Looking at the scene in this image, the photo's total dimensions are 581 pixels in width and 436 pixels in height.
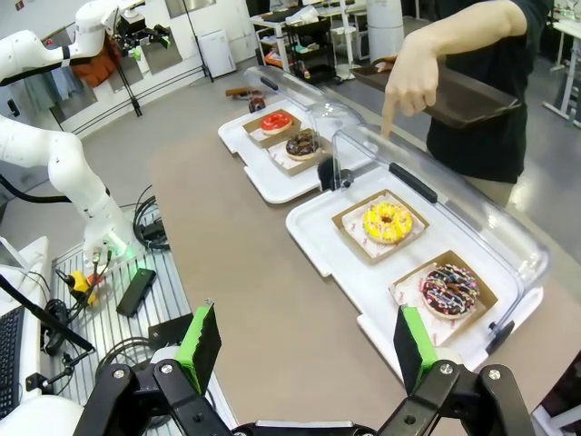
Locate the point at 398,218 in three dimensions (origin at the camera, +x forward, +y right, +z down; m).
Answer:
(0.594, 0.201, -0.012)

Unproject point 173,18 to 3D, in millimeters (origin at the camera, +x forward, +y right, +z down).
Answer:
(3396, -1476, -2601)

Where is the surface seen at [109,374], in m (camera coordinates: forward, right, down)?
(0.086, -0.058, 0.047)

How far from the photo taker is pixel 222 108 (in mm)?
3216

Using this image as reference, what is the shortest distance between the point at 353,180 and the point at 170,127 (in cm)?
301.2

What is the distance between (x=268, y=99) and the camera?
1.12 m

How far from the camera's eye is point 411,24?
15.090ft

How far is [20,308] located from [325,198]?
100.8 centimetres

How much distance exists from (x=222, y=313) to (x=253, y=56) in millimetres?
4462

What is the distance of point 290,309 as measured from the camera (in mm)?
558

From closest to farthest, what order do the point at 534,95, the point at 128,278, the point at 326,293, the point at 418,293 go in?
the point at 418,293
the point at 326,293
the point at 128,278
the point at 534,95

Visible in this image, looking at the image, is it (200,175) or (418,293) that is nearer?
(418,293)

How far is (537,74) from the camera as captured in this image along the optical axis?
2.86m

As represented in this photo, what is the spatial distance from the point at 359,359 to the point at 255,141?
66.1 centimetres

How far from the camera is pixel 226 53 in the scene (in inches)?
149.81

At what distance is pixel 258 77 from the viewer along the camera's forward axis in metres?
0.86

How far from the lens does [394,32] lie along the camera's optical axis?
2.96m

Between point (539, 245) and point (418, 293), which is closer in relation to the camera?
point (539, 245)

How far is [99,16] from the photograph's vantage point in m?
0.67

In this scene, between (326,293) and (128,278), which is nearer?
(326,293)

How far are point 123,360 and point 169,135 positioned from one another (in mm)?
2784

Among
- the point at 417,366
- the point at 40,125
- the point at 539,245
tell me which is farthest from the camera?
the point at 40,125

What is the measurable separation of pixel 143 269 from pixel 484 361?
852mm
